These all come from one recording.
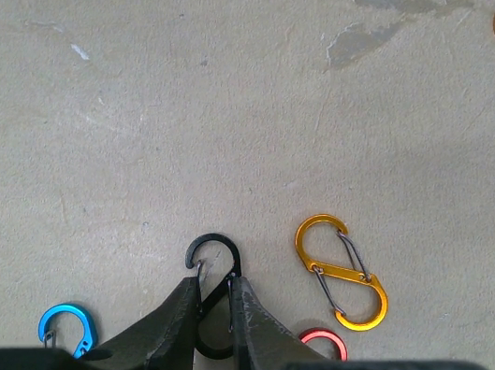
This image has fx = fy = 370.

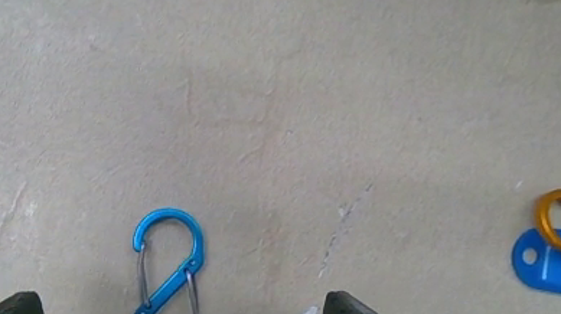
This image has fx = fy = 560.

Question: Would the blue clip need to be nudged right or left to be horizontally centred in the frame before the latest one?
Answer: Right

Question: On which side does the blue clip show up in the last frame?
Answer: Left

